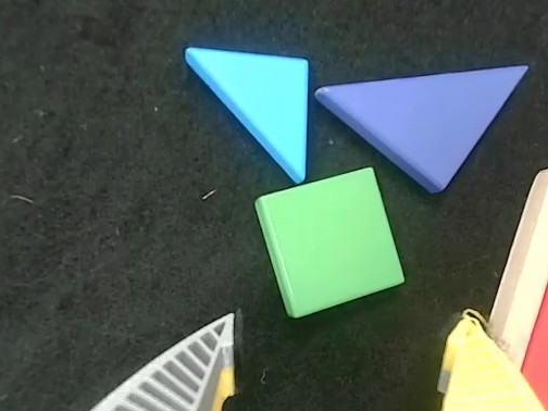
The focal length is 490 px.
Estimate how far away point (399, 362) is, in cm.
15.1
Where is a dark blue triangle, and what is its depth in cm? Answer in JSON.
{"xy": [423, 117], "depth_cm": 14.4}
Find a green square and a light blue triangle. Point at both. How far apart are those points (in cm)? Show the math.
Green square: pixel (328, 240), depth ≈ 13.9 cm
Light blue triangle: pixel (260, 100), depth ≈ 13.6 cm
Gap across the image ≈ 4.3 cm
Depth gap = 13.9 − 13.6 = 0.3 cm
Straight-line distance = √(gap across the image² + depth gap²) = √(4.3² + 0.3²) = 4.3 cm
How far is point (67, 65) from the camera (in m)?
0.136
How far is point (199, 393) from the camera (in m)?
0.102
